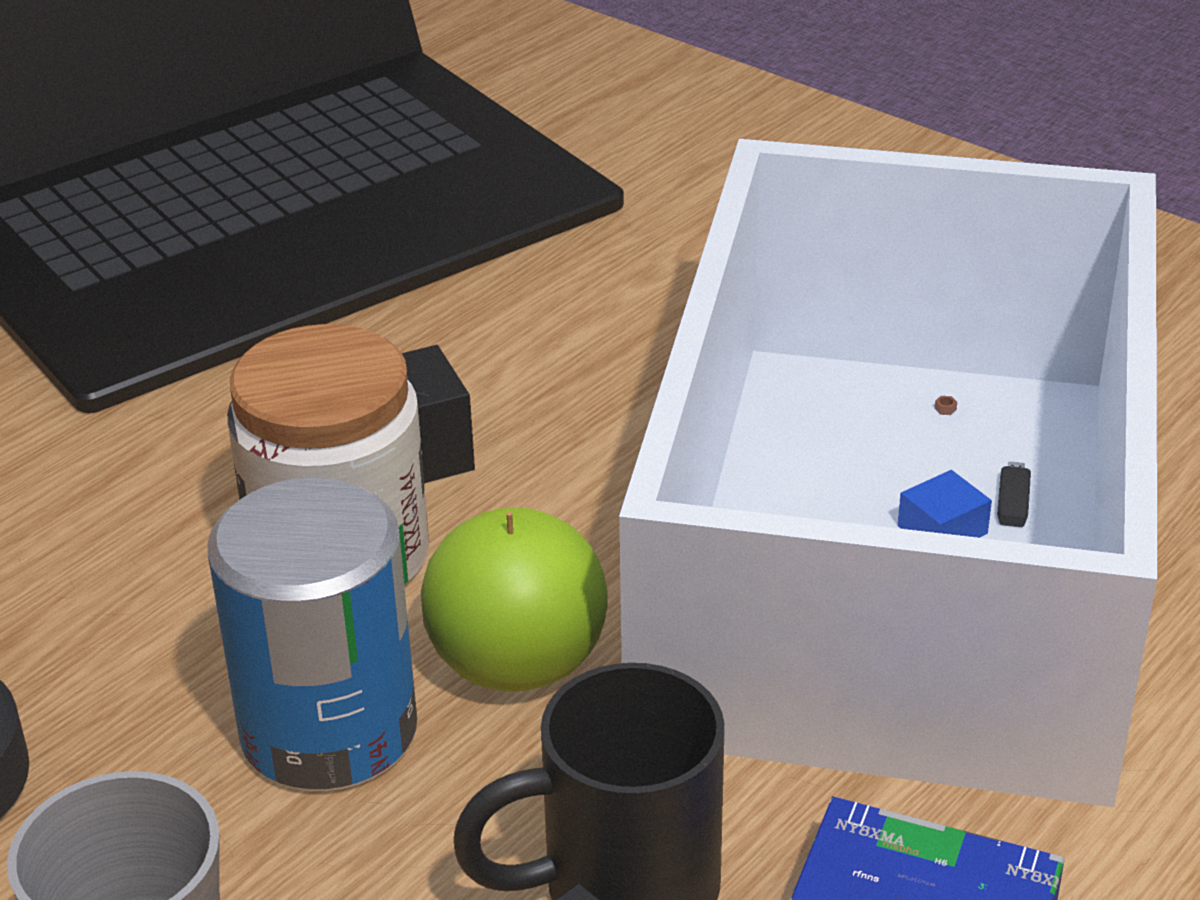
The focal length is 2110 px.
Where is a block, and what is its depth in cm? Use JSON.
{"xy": [945, 507], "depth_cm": 95.7}
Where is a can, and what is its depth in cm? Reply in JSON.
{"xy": [315, 632], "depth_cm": 79.8}
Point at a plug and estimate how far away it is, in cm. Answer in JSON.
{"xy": [1014, 494], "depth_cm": 98.4}
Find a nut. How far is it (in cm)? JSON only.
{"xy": [945, 405], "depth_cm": 104.5}
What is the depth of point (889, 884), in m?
0.774
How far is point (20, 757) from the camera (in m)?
0.849
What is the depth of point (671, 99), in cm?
132.4
